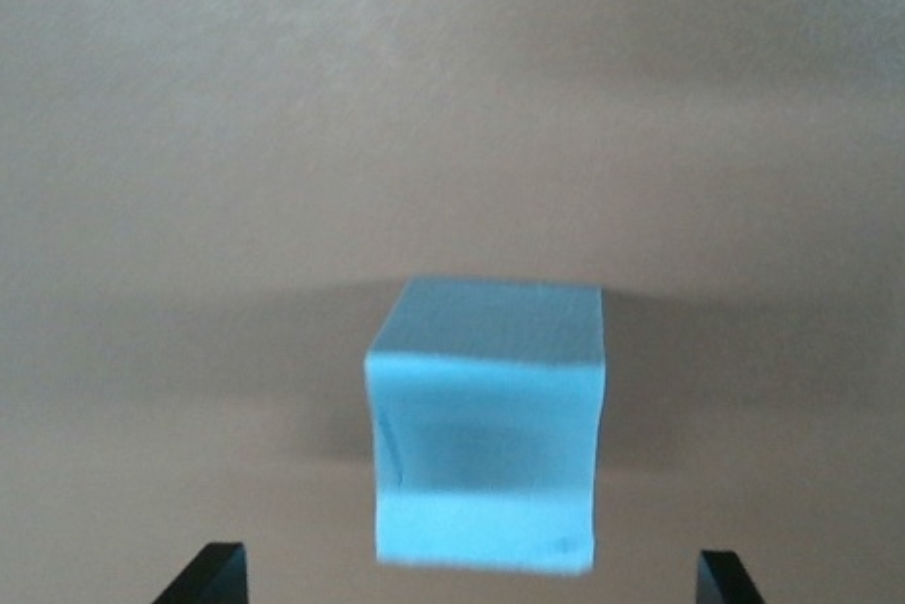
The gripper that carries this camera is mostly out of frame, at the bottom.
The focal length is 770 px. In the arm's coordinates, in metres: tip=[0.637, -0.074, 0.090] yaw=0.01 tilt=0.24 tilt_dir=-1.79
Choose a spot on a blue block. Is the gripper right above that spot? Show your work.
Blue block: pixel (484, 425)
Where the gripper would land: (485, 519)
Offset right in the image ≈ 0.000 m
Offset up in the image ≈ 0.026 m
Image right, in the arm's axes = (cos(yaw), sin(yaw)) = (cos(0.01), sin(0.01)) = (1.000, 0.010)
Image up, in the arm's axes = (-sin(yaw), cos(yaw)) = (-0.010, 1.000)
Move = offset right × image right + offset up × image up = 0.000 × (1.000, 0.010) + 0.026 × (-0.010, 1.000) = (0.000, 0.026) m
New position = tip + move = (0.637, -0.074) + (0.000, 0.026) = (0.637, -0.048) m
Length of the move = √(0.000² + 0.026²) = 0.026 m
Lined up (within 0.02 m)? 0.026 ≥ 0.02, so no
